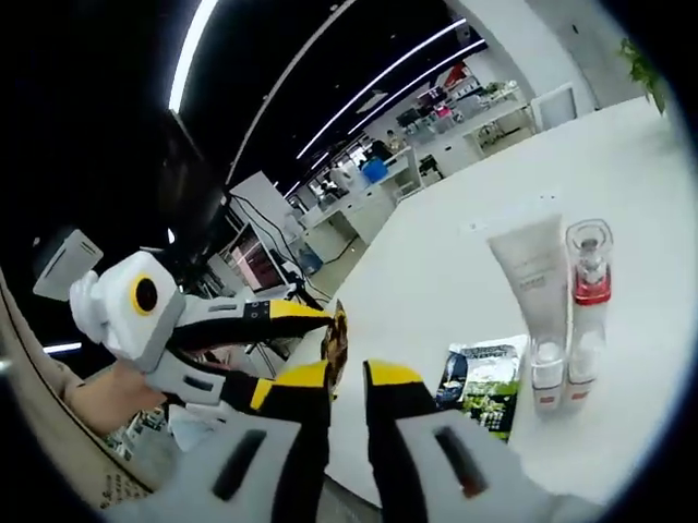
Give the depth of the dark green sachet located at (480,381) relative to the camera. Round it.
~0.22 meters
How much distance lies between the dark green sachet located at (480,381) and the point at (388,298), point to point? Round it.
~0.34 meters
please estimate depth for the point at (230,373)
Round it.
~0.12 meters
